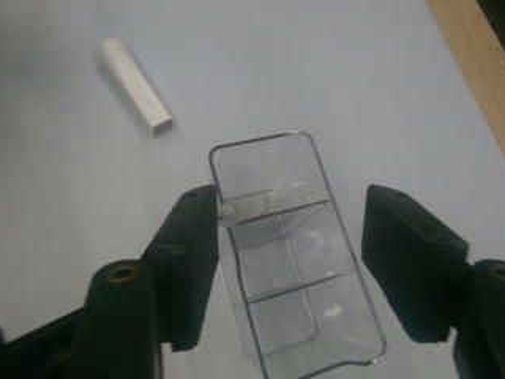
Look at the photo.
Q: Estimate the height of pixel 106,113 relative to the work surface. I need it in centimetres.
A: 0.0
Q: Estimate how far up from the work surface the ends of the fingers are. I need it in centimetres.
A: 16.5
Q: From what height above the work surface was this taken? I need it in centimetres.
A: 27.1
